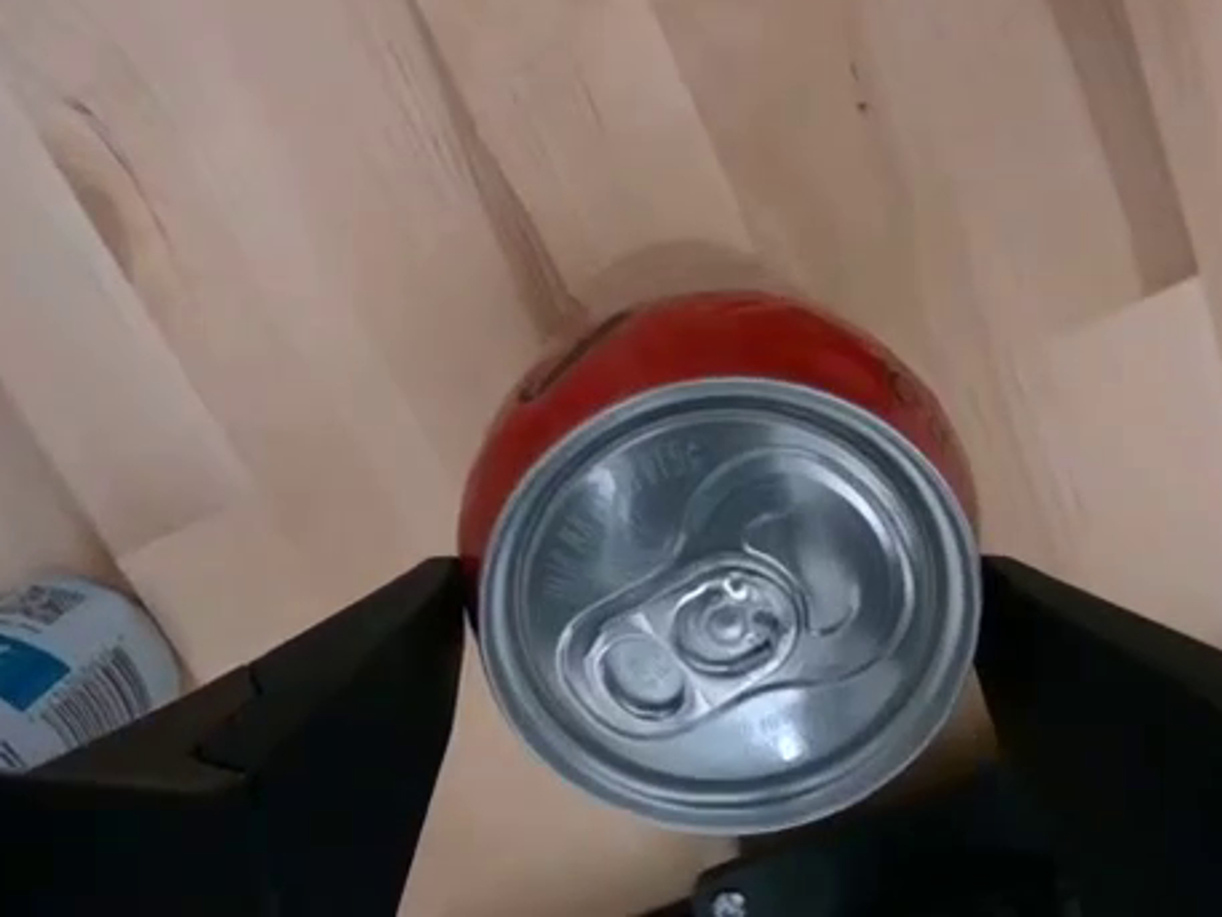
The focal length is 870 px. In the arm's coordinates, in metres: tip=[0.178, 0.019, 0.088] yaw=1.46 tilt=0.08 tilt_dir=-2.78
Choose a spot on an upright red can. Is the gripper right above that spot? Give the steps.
Upright red can: at (720, 610)
Where the gripper would land: (732, 589)
Error right in the picture ≈ -0.002 m
Error up in the picture ≈ 0.003 m
Picture right, in the arm's axes = (cos(yaw), sin(yaw)) = (cos(1.46), sin(1.46)) = (0.111, 0.994)
Picture up, in the arm's axes = (-sin(yaw), cos(yaw)) = (-0.994, 0.111)
Move = error right * picture right + error up * picture up = -0.002 * (0.111, 0.994) + 0.003 * (-0.994, 0.111) = (-0.003, -0.002) m
Goal = tip + move = (0.178, 0.019) + (-0.003, -0.002) = (0.175, 0.017) m
Length of the move = sqrt((-0.003)^2 + (-0.002)^2) = 0.004 m
Lined up (within 0.02 m)? 0.004 < 0.02, so yes
